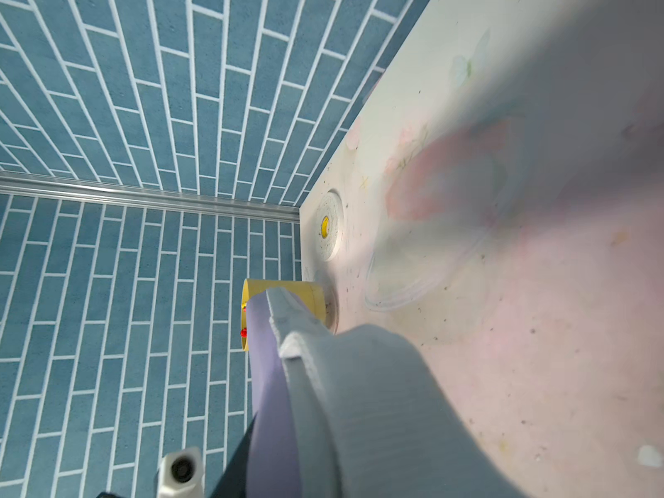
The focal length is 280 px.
The distance between the camera and pixel (x=368, y=143) comes out to 0.441 m.
Of pixel (x=480, y=200) and pixel (x=19, y=271), the camera is closer to pixel (x=480, y=200).
Relative to the camera, pixel (x=485, y=420) sits at a depth of 0.233 m.
